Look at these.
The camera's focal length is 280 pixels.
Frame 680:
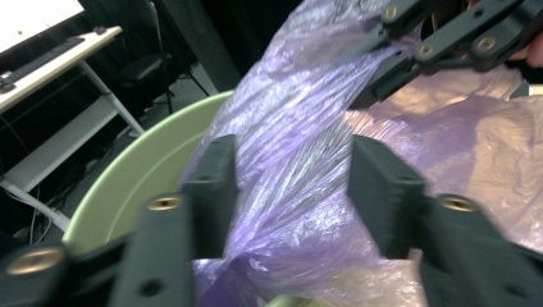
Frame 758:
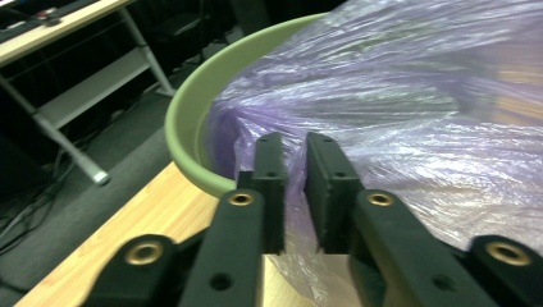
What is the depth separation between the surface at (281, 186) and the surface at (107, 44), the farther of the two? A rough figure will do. 1.7 m.
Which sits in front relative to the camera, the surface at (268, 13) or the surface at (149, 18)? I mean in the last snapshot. The surface at (268, 13).
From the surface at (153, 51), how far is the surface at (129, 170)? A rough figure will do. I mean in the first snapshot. 2.2 m.
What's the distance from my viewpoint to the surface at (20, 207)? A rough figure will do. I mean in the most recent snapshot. 1.5 m.
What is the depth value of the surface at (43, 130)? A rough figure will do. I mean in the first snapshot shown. 1.7 m.
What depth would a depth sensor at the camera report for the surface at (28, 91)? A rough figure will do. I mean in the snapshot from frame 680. 1.2 m.
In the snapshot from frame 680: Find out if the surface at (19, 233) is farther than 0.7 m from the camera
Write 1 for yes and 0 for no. 1
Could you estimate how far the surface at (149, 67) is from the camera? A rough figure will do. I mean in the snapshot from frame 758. 1.9 m.
